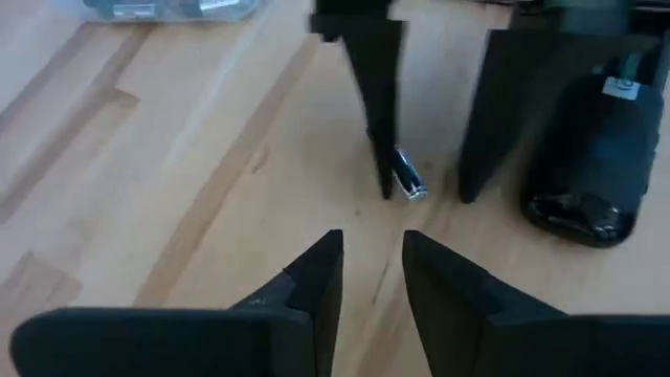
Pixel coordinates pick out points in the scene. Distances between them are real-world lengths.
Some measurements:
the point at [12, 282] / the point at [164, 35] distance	16.9 cm
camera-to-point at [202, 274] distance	15.8 cm
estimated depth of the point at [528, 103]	12.5 cm
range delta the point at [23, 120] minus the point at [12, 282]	4.4 cm
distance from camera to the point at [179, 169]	18.4 cm
